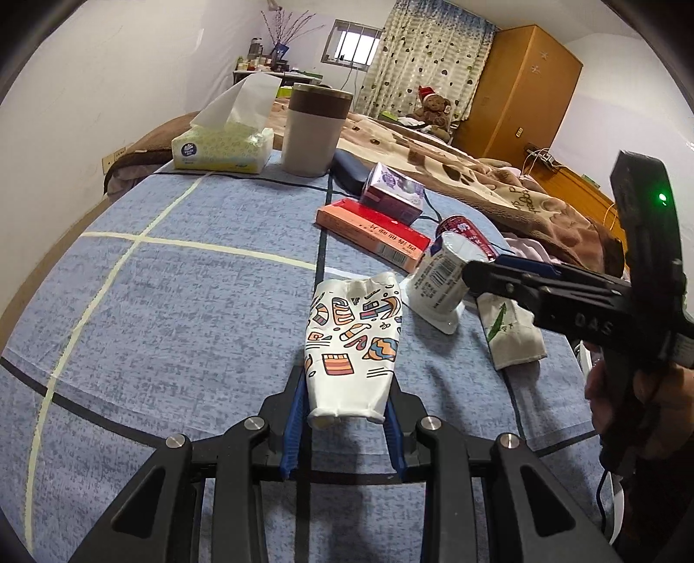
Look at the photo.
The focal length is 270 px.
Range to point (482, 413)?
[a] 44 cm
[b] 27 cm
[c] 16 cm
c
Say which is nearer to the lens: the blue checked cloth at (181, 312) or the crushed patterned cup at (351, 342).
[a] the crushed patterned cup
[b] the blue checked cloth
a
Can you tell how far point (178, 391) is from the camera?
[a] 30 cm
[b] 48 cm
[c] 19 cm
[d] 12 cm
d
Tell me the distance from the viewpoint to point (140, 250).
[a] 17 cm
[b] 9 cm
a
Calculate the distance from the crushed patterned cup at (351, 342) to the blue checked cloth at (181, 312).
[a] 20 cm
[b] 12 cm
b
Estimate how far from the lens point (235, 92) is.
[a] 68 cm
[b] 24 cm
[c] 40 cm
b
From the camera's point of view, is point (535, 208) more than 30 cm away?
[a] Yes
[b] No
a
